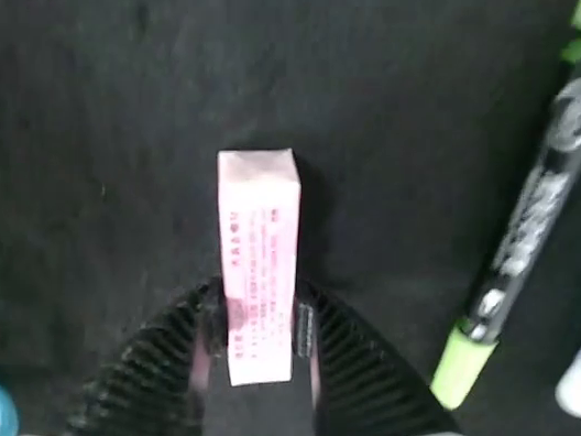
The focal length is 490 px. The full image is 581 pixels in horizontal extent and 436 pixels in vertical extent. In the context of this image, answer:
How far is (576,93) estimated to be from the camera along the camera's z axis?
0.313ft

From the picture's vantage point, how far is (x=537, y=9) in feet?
0.306

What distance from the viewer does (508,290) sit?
12.0 cm

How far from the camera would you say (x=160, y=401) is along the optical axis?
90 mm

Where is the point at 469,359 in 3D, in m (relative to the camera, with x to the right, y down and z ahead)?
(0.050, 0.039, 0.135)

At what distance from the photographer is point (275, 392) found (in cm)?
15.9

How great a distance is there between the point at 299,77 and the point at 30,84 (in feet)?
0.183

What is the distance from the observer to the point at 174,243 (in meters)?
0.126

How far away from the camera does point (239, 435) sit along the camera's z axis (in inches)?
6.80

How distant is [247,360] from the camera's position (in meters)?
0.131

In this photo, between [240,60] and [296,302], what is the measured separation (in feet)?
0.186

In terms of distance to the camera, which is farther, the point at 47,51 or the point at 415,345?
the point at 415,345

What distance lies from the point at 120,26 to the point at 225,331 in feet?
0.233

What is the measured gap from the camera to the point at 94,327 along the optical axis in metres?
0.145

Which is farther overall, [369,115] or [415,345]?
[415,345]

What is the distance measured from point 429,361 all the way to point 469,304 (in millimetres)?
27

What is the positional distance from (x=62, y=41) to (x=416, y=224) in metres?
0.086

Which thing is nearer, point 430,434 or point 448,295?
point 430,434

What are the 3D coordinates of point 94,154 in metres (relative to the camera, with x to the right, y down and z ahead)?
(-0.044, -0.014, 0.114)

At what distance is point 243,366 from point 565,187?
3.51 inches

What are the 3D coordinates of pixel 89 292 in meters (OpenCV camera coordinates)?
(-0.055, 0.020, 0.138)
